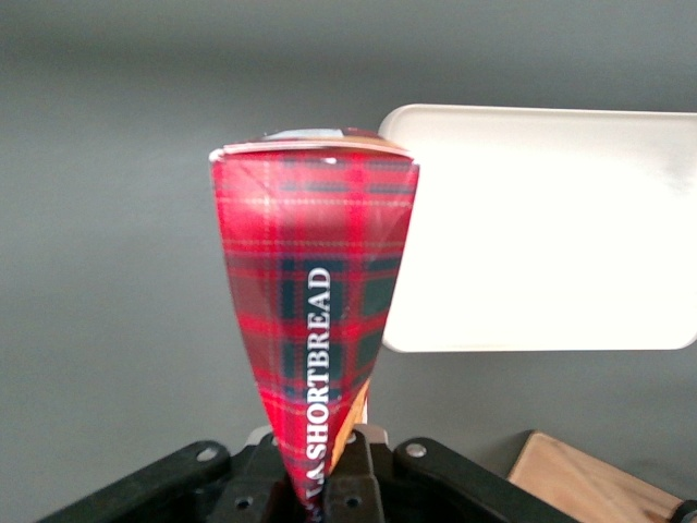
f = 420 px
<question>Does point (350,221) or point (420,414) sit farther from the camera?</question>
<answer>point (420,414)</answer>
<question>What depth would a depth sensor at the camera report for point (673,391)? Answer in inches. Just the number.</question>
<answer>20.2</answer>
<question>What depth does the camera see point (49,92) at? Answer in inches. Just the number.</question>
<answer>16.8</answer>
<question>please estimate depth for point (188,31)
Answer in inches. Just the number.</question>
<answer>17.0</answer>
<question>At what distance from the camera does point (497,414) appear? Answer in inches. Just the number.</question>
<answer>19.7</answer>
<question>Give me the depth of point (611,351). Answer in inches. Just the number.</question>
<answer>19.8</answer>
